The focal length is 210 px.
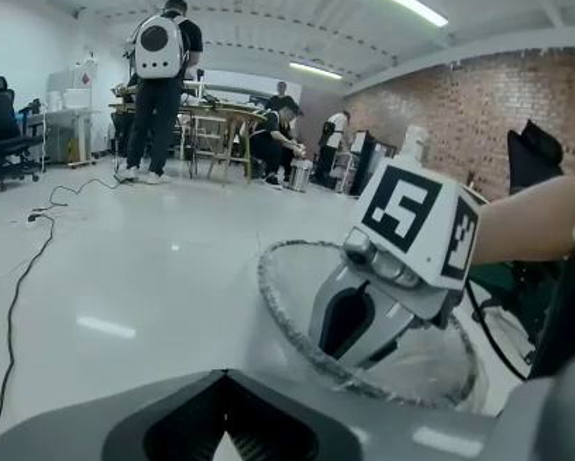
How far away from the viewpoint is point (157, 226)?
823 millimetres

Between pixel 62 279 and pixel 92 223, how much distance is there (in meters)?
0.45

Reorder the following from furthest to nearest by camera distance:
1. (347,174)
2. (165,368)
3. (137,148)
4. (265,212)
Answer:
(347,174) > (137,148) > (265,212) > (165,368)

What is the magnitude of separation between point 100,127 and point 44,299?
185.95 inches

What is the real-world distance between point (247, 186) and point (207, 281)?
1.76 meters

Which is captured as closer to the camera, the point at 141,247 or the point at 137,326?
the point at 137,326

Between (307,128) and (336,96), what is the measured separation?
119.8 cm

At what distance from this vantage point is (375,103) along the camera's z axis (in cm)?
431.5

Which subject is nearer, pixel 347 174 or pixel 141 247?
pixel 141 247

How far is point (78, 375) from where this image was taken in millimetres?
190

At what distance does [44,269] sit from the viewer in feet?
1.17

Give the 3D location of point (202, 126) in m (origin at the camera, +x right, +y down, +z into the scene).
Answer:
(-1.974, -2.691, 4.900)

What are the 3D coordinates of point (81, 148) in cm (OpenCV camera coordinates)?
(-253.2, -122.7, 190.6)

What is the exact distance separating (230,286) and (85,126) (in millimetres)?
3606

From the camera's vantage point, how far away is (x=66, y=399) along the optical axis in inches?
5.74

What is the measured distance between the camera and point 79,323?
0.28m

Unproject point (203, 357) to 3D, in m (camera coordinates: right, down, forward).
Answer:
(-0.151, 0.242, 0.336)

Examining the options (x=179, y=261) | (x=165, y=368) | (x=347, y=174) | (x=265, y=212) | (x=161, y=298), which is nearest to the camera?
(x=165, y=368)

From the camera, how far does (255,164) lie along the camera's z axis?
2.77m

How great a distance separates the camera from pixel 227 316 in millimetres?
462

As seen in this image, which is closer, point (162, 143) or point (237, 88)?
point (162, 143)

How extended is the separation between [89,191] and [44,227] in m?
0.71

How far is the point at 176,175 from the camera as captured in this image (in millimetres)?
2114
